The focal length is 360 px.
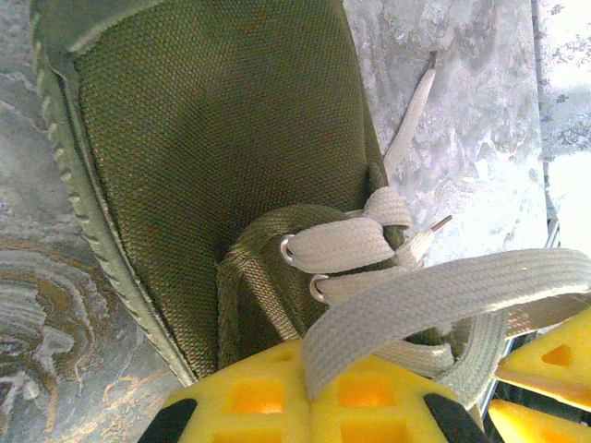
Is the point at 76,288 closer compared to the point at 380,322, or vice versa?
the point at 380,322

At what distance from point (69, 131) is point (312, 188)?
0.062 metres

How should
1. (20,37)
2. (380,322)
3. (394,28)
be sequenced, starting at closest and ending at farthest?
(380,322) < (20,37) < (394,28)

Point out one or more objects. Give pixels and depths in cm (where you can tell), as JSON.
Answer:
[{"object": "shoe", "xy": [212, 138], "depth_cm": 9.4}, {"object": "laces", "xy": [444, 296]}]

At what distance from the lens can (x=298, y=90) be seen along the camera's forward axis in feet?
0.350

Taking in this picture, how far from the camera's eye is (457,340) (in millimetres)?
80

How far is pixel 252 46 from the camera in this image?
0.099 meters

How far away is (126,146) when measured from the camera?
80mm

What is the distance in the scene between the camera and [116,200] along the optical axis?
8.0 cm

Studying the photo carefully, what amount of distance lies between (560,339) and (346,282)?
0.179 ft

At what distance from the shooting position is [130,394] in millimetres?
107

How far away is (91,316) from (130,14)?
0.251ft

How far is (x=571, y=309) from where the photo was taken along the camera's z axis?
86mm

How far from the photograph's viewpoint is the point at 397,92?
21.0 cm

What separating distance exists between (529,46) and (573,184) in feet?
0.814

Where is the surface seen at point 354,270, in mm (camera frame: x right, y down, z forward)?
(13, 11, 86)

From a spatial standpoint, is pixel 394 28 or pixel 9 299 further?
pixel 394 28

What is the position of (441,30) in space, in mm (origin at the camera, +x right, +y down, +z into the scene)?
(99, -133, 250)
